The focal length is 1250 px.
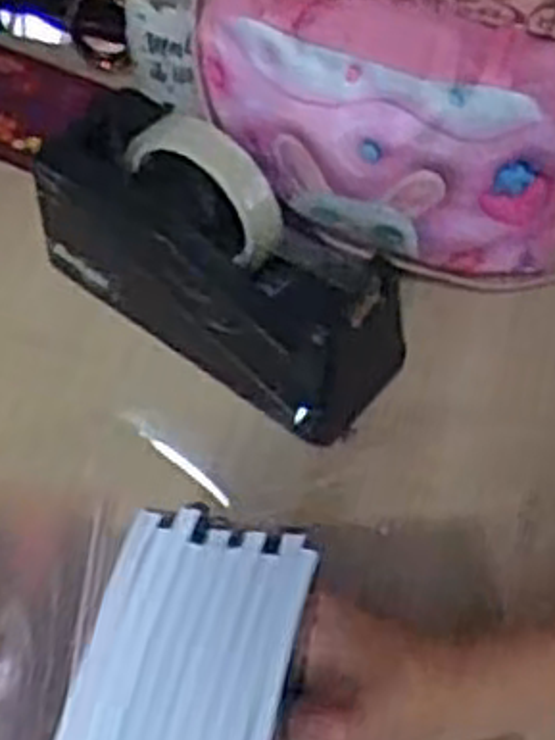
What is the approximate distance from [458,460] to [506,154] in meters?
0.17

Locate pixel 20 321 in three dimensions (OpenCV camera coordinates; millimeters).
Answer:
(-149, -29, 735)

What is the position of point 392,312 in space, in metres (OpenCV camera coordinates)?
(0.068, -0.034, 0.730)

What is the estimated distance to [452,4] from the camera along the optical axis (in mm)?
648

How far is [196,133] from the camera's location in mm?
643

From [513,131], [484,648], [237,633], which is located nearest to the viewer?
[237,633]

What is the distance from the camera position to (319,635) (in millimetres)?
502

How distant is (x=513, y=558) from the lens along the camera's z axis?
2.179 ft

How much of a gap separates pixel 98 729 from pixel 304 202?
14.91 inches

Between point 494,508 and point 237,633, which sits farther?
point 494,508

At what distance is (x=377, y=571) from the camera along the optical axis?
656 mm

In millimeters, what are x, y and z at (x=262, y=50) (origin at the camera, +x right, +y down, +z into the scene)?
(-8, -167, 640)

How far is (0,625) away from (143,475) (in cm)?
10.1

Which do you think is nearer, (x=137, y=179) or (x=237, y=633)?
(x=237, y=633)

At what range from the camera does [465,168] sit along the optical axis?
0.66 m

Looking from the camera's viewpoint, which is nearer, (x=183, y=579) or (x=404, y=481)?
(x=183, y=579)

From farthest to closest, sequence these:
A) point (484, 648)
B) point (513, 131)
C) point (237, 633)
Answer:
point (513, 131)
point (484, 648)
point (237, 633)

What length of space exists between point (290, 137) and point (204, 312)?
106 mm

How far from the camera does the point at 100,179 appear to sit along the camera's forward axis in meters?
0.68

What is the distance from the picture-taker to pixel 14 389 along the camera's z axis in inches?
27.17

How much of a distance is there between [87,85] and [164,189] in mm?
223

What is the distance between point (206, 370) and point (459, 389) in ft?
0.48

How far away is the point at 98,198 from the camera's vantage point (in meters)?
0.68
